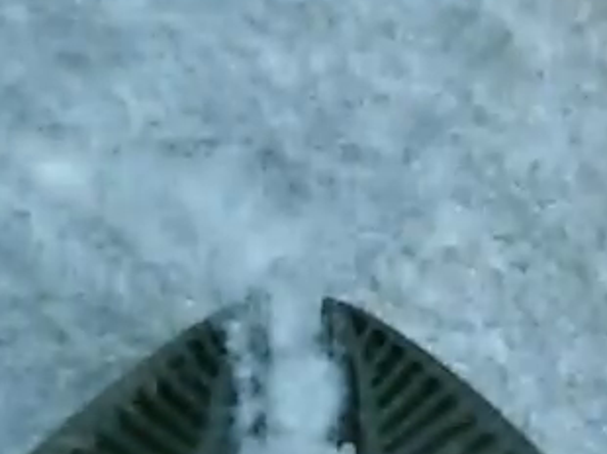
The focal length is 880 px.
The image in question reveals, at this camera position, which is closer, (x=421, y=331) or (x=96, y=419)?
(x=96, y=419)

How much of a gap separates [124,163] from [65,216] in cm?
1.1

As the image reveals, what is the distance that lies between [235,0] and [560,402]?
0.255 ft

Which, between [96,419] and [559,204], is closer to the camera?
[96,419]

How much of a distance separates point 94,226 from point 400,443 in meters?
0.054

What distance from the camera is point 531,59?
0.437 ft

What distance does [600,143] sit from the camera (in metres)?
0.135

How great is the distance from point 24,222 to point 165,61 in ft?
0.097

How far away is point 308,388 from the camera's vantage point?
122mm

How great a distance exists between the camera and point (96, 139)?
126mm

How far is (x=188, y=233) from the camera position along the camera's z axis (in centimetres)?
12.8

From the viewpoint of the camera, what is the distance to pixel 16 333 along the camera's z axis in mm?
126

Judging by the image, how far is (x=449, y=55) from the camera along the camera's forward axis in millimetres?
132

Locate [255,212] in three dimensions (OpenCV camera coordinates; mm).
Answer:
(-7, -2, 129)

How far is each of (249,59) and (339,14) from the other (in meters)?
0.015

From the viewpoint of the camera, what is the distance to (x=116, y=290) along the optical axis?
0.127 metres

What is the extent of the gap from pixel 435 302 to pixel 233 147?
0.124 feet

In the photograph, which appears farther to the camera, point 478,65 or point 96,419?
point 478,65

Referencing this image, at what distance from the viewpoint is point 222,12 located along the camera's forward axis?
12.8 cm

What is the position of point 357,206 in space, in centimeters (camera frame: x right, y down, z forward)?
(0.8, -0.3, 13.1)

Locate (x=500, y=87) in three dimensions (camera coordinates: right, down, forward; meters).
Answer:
(0.030, -0.021, 0.133)
